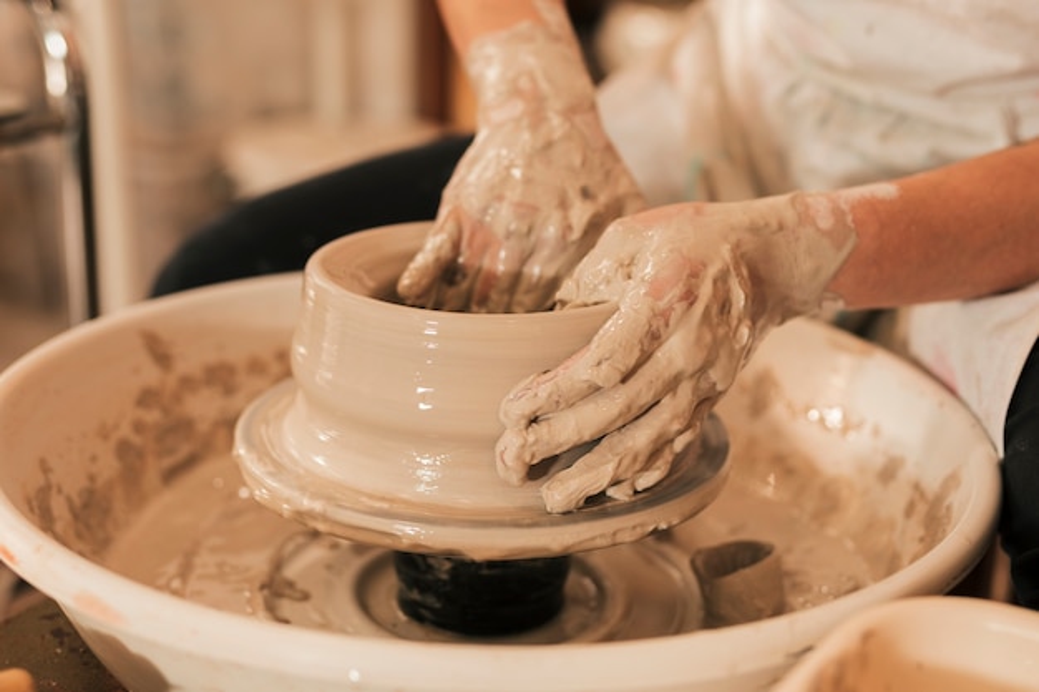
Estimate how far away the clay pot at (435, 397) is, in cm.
83.5
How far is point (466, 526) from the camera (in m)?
0.831
